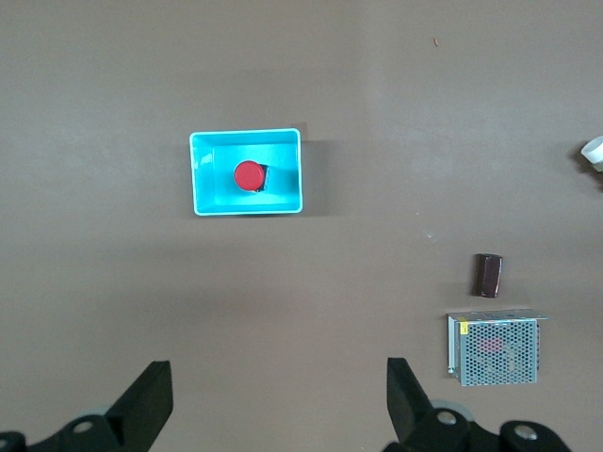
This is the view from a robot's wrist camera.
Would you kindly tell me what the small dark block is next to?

A perforated metal box

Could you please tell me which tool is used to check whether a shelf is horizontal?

A spirit level

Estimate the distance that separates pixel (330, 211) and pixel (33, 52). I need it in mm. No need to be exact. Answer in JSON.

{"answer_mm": 500}

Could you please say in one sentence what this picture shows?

A camera above a plain grey-brown surface shows a few scattered objects, with two black gripper fingers at the bottom edge.

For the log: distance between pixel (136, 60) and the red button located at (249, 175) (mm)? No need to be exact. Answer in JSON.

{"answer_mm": 260}

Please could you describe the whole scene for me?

A smooth grey-brown surface holds a bright blue tray with a round red object inside it. To the right are a small dark block, a perforated metal box with a yellow label, and a white object cut off by the edge of the photo. Two black gripper fingers reach in from the bottom.

